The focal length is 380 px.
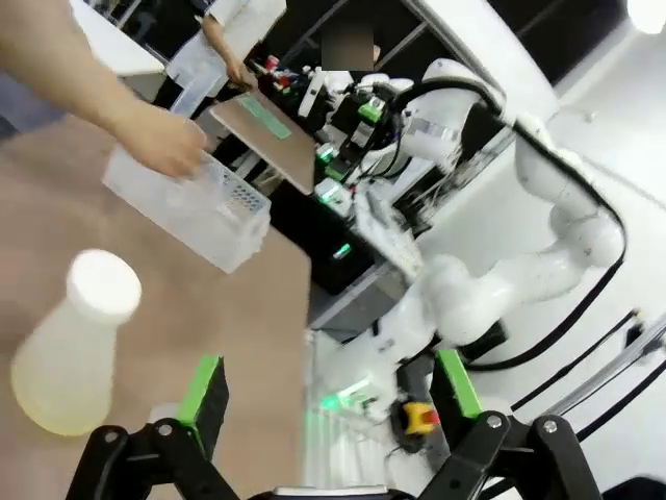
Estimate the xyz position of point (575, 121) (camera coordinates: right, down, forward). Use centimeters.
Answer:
(296.2, -164.2, 369.3)

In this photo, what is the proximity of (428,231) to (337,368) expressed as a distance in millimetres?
4116

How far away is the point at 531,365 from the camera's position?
249.3 cm

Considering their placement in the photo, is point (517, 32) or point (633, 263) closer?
point (633, 263)

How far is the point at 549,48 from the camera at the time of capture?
389.6 centimetres

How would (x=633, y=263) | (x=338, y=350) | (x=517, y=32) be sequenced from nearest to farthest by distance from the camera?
1. (x=338, y=350)
2. (x=633, y=263)
3. (x=517, y=32)

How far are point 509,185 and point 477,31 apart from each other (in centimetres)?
190.0

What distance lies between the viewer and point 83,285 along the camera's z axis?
19.6 cm

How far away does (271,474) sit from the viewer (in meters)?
0.390

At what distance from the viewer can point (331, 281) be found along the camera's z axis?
9.579 ft

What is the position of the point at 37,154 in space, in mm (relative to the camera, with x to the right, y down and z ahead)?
(-443, -154, 430)

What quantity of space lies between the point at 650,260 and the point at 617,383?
978mm

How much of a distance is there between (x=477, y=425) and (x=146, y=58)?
133.0 cm

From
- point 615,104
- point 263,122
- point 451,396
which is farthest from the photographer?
point 615,104

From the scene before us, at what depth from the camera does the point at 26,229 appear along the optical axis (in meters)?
0.350

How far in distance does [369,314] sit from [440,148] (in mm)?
2689

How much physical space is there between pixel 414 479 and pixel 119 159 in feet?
2.950

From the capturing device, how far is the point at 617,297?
7.234 ft

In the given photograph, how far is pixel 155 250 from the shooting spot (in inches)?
20.44

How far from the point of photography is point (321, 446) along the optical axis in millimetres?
679

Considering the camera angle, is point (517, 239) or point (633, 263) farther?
point (517, 239)

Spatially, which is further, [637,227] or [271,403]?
[637,227]

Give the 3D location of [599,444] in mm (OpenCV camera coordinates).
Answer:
(1660, 1159, 1698)
